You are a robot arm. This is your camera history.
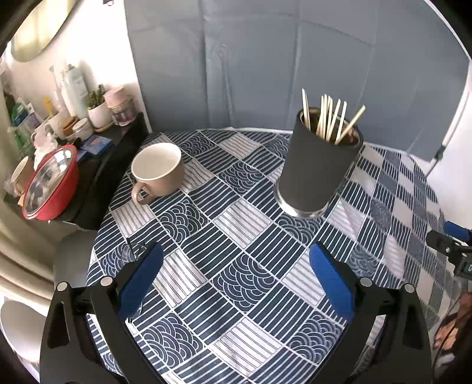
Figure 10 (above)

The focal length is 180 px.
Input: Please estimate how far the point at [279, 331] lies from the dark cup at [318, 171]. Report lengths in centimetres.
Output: 23.7 centimetres
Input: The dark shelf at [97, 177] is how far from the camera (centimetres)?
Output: 28.5 centimetres
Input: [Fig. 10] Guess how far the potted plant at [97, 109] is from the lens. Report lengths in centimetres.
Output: 33.4 centimetres
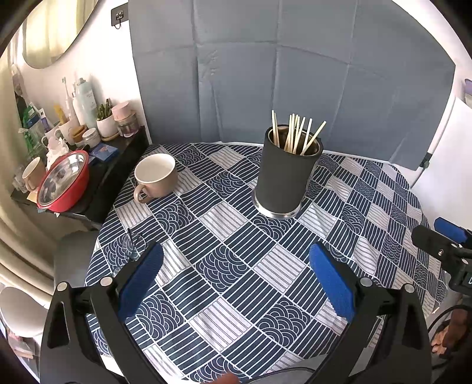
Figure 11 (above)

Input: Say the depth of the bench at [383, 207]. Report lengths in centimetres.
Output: 40.6 centimetres
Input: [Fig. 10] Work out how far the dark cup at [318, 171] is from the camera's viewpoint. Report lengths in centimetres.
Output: 23.6 centimetres
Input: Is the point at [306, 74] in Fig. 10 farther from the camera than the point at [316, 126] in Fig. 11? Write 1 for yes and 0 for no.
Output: 0
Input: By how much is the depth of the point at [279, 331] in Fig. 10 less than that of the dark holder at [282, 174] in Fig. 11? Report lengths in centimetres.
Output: 10.4 centimetres
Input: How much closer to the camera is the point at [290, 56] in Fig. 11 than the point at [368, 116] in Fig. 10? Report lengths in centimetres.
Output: 5.4 centimetres
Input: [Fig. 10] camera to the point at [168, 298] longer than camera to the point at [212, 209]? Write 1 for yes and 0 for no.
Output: 0
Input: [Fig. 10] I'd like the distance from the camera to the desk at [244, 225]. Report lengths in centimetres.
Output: 30.7 centimetres
